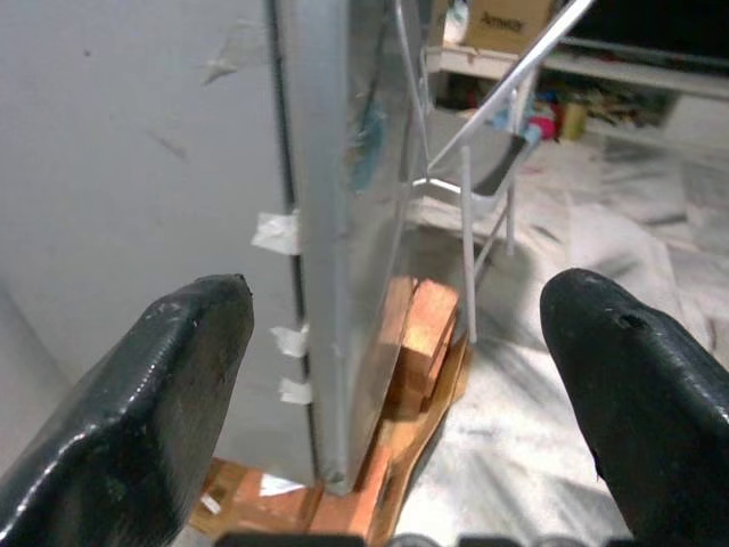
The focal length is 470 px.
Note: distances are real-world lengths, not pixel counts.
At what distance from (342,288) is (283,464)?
390 mm

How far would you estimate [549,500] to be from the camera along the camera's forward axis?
0.864 m

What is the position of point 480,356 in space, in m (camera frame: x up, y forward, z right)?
(-0.200, 1.114, 0.268)

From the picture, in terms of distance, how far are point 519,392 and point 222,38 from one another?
3.173ft

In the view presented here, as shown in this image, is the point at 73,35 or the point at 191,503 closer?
the point at 191,503

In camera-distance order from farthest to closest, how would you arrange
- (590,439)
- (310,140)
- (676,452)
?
(310,140) > (590,439) > (676,452)

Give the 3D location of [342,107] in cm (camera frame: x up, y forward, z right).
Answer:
(10.2, 28.7, -1.6)

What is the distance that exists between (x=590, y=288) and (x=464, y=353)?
1056mm

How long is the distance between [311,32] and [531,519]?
883 mm

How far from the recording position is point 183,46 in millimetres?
286

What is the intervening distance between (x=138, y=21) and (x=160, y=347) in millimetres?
297

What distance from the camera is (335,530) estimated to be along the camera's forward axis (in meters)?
0.759

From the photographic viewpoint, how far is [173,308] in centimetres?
7.5

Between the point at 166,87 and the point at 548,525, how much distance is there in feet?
2.968

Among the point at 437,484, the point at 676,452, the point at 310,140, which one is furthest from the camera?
the point at 437,484

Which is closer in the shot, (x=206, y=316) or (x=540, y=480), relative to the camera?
(x=206, y=316)

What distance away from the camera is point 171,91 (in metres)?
0.311

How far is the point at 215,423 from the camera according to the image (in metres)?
0.086

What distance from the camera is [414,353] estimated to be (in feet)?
3.016

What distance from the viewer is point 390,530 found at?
767mm

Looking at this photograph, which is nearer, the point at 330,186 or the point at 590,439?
the point at 590,439

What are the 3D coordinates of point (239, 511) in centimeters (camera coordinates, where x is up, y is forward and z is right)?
(-38.8, 75.3, -20.9)

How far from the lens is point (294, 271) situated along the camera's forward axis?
15.25 inches
